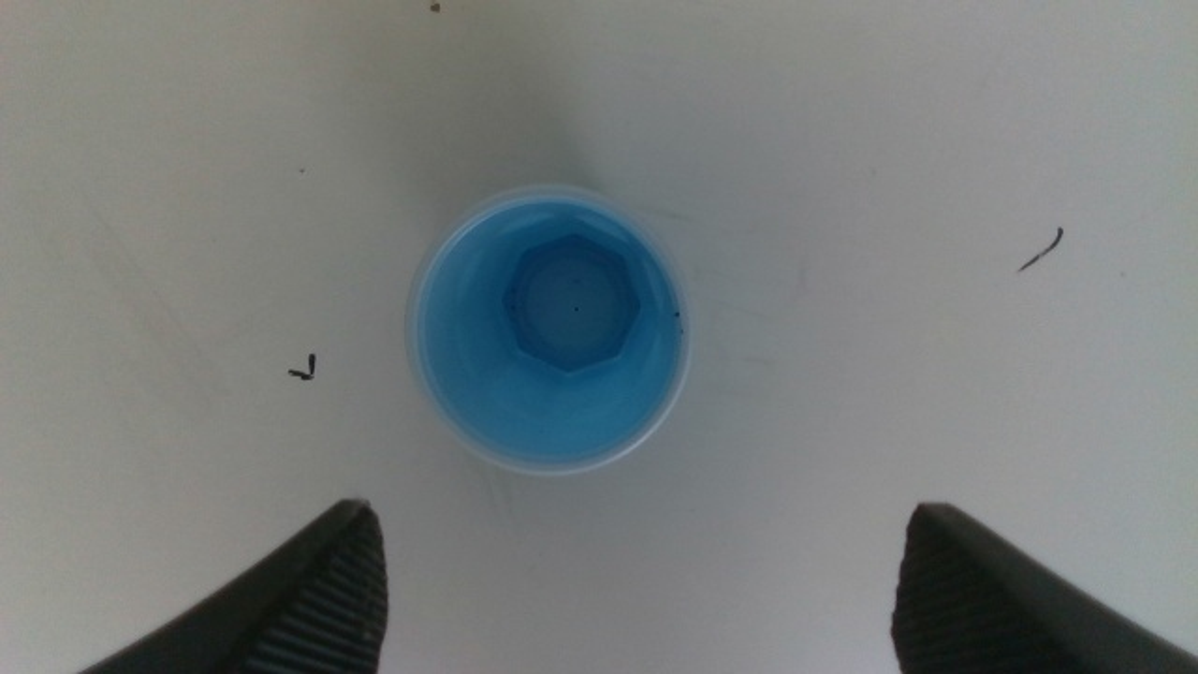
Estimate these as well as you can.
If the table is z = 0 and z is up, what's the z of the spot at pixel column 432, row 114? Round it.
Measured up from the table, the spot at pixel column 432, row 114 is at 0 cm.

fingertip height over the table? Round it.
The fingertips are 17 cm off the table.

